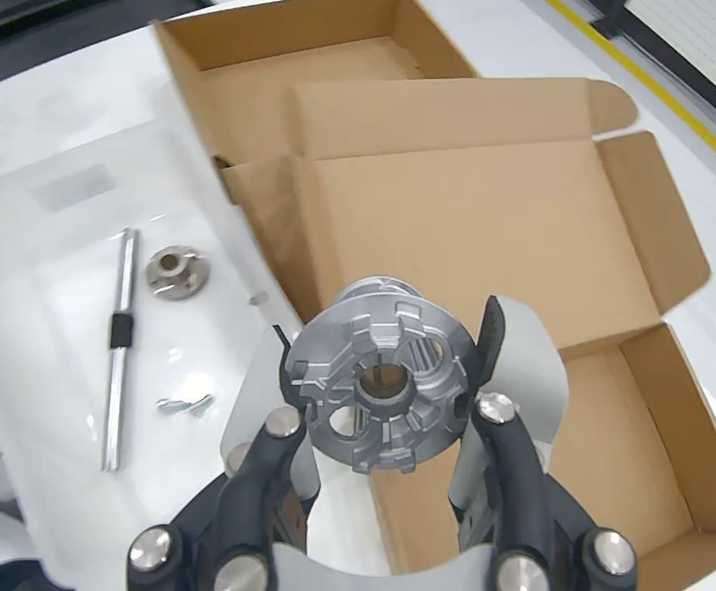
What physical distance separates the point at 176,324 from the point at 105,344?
61 millimetres

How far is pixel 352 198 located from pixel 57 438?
12.13 inches

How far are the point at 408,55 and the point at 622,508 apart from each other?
59.9cm

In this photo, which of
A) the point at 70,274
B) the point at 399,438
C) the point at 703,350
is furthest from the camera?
the point at 703,350

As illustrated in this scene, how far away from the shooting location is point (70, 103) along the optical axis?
0.461 meters

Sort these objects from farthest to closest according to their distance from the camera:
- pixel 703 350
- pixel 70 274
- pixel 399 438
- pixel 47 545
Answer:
pixel 703 350 → pixel 70 274 → pixel 47 545 → pixel 399 438

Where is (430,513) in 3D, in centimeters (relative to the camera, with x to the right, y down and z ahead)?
(6.0, 18.7, 31.1)

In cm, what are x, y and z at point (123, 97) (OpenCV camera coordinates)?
(-27.9, -23.3, 46.7)

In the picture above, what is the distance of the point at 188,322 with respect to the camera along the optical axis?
0.365 meters

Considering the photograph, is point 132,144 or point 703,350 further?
point 703,350

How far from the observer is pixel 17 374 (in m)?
0.336

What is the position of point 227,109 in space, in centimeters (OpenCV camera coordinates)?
(-15.7, -21.8, 46.4)

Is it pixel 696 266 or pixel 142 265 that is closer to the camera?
pixel 696 266

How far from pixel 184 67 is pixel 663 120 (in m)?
1.815

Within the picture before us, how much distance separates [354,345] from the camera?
104mm

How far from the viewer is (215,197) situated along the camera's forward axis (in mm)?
413

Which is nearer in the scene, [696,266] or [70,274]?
[696,266]

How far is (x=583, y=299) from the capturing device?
32.2 centimetres

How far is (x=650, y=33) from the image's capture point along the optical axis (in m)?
1.519

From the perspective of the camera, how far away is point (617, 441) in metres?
0.340

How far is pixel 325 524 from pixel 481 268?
248 millimetres

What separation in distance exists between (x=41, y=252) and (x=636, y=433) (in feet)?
1.995

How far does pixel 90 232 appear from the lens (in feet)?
1.281
